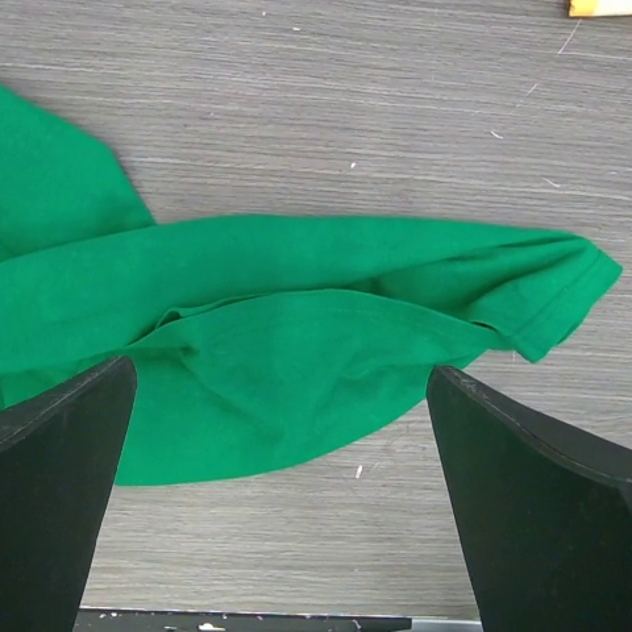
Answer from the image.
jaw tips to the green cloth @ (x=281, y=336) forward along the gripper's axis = 4.2 in
